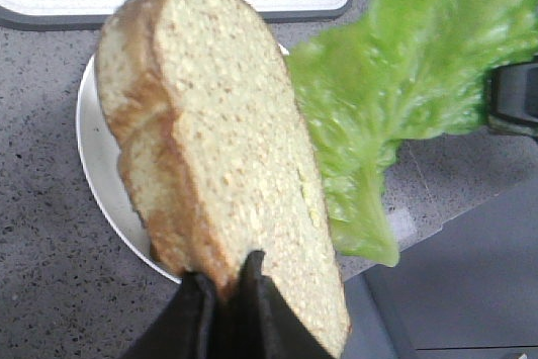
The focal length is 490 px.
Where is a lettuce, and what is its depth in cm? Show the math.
Pixel: (387, 78)
Opposite edges: (314, 38), (456, 133)
Apparent size = sqrt((456 - 314)^2 + (133 - 38)^2) = 171 px
True size: about 8.7 cm
Distance = focal length * true size / apparent size = 490 * 8.7 / 171 = 24.9 cm
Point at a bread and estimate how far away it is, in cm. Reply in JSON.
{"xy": [218, 171], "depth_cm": 12.3}
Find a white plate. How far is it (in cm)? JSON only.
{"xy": [97, 146], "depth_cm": 27.0}
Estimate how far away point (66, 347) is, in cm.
23.8
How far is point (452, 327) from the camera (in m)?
1.286
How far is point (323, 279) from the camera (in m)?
0.175
